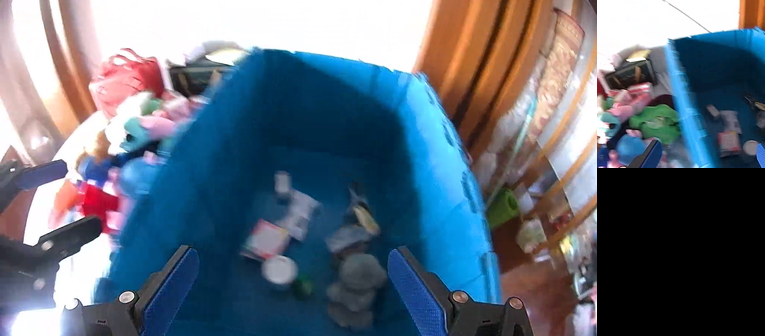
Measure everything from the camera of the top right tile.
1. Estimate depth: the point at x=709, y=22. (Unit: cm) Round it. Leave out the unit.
79
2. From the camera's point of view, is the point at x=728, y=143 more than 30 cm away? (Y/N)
Y
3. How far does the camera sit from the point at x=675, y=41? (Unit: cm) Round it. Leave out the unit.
53
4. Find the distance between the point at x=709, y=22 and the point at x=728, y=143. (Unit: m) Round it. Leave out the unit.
0.70
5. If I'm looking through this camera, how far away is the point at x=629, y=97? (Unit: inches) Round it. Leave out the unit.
25
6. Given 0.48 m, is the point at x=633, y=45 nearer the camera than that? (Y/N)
N
